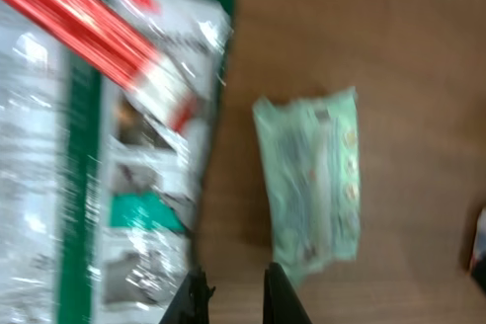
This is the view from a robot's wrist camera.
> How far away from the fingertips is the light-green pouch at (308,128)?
13 centimetres
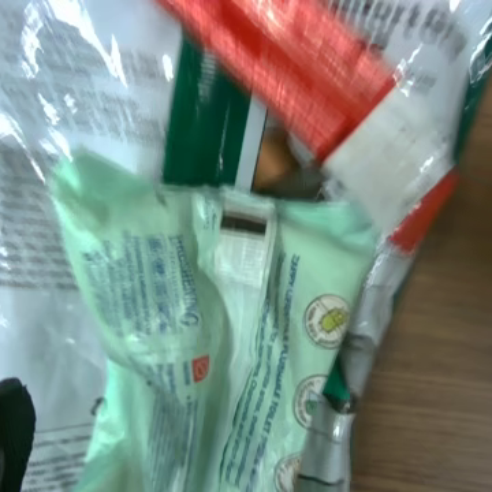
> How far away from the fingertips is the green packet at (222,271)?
3 centimetres
